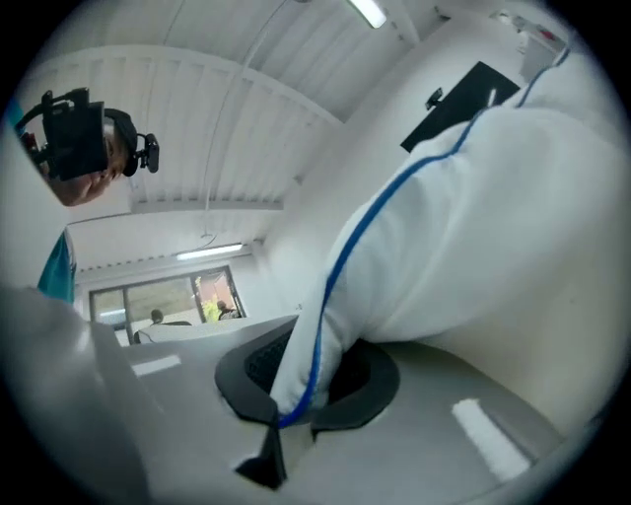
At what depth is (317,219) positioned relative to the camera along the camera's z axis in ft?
7.297

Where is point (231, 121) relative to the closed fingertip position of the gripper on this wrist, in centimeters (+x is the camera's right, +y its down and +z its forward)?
(-88.4, -140.9, 105.9)

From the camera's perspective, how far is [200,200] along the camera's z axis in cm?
181.5

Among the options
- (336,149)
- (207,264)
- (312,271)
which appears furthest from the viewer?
(207,264)

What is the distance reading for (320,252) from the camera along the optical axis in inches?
89.83

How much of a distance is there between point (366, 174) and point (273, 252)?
246.7cm

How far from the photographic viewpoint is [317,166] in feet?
6.799

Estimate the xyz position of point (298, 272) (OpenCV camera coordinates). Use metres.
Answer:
(-0.320, 0.427, 2.749)

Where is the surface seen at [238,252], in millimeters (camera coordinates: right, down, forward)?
(-1924, 55, 3478)

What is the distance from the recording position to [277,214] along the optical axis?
291.7 centimetres

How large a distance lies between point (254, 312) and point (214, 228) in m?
1.977

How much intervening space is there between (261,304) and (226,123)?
10.915ft

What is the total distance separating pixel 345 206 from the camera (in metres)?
1.860

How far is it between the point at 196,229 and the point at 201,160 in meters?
1.362

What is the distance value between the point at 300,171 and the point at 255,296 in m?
2.815

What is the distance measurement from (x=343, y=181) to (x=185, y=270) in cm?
364.1

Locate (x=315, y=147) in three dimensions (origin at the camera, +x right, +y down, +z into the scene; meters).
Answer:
(-0.006, -1.550, 2.005)

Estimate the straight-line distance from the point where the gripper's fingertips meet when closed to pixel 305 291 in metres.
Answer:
2.675

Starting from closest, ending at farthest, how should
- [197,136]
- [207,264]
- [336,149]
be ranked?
[197,136]
[336,149]
[207,264]

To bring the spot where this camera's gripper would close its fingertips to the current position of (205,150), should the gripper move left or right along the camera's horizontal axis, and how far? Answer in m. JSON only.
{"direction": "left", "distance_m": 1.241}

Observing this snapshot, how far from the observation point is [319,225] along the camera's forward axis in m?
2.216

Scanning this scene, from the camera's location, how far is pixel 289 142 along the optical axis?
5.759 ft

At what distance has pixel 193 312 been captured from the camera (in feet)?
8.285

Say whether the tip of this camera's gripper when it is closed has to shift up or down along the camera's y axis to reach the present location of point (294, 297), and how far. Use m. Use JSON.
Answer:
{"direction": "down", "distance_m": 0.917}

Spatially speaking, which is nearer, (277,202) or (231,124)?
(231,124)

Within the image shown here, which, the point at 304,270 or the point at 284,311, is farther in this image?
the point at 284,311

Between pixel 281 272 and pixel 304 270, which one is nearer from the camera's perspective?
pixel 304 270
